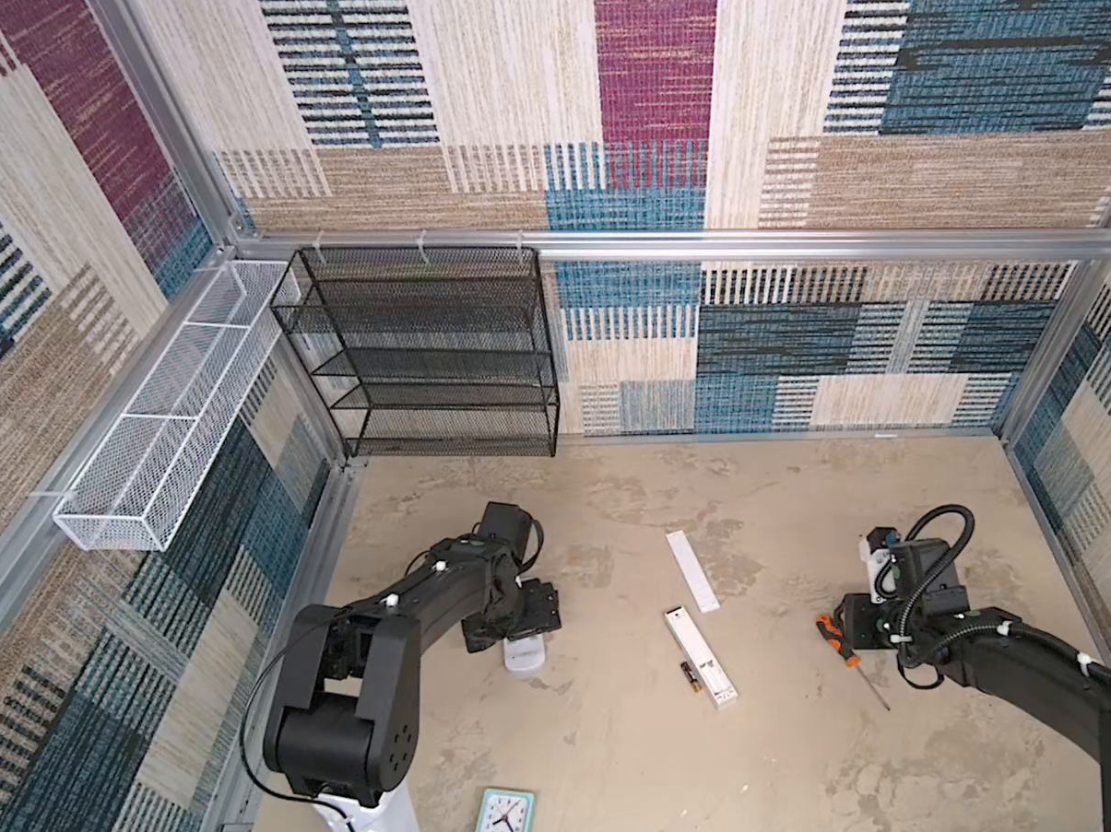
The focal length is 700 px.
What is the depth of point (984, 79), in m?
0.838
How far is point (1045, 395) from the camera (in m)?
1.185
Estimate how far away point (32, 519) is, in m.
0.626
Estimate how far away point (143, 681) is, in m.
0.781
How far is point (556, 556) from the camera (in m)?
1.083
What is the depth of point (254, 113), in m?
0.841
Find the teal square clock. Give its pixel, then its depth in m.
(504, 815), 0.814 m
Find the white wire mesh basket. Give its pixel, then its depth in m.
(131, 497), 0.709 m
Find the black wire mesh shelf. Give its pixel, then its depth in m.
(413, 351), 1.129 m
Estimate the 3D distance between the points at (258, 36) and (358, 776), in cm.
80.0
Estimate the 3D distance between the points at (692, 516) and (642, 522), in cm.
8.3
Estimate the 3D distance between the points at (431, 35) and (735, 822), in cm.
96.4
